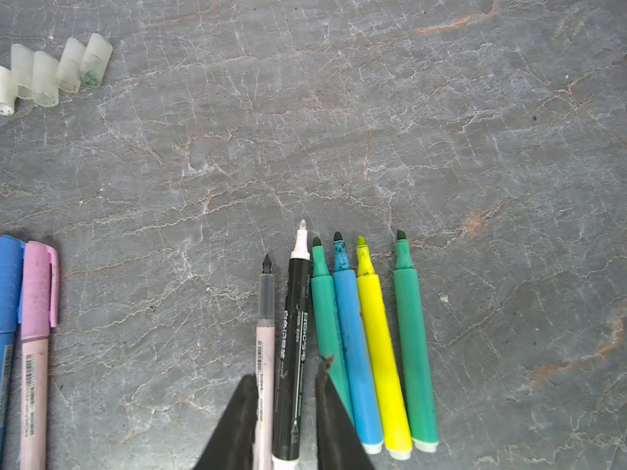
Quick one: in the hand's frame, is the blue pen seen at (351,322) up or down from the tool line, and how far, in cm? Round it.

Down 3 cm.

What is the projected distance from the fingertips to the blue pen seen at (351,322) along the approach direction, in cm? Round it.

About 7 cm.

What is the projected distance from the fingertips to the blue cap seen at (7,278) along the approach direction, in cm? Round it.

About 8 cm.

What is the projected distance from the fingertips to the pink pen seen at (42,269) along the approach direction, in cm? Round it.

About 9 cm.

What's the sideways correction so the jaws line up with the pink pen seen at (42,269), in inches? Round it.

Left 6 in.

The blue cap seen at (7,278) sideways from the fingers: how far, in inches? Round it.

Left 7 in.

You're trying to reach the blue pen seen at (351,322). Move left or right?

Right.

